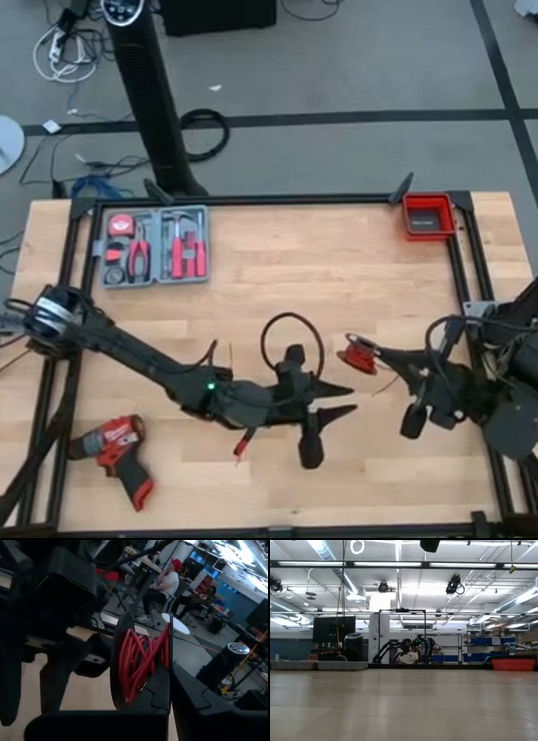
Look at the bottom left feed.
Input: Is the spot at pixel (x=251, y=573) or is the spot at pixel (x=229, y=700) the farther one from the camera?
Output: It would be the spot at pixel (x=251, y=573).
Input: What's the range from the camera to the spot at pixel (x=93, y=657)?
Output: Somewhere near 0.23m.
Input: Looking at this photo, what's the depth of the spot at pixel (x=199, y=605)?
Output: 4.78m from the camera.
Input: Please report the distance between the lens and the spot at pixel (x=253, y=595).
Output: About 4.75m from the camera.
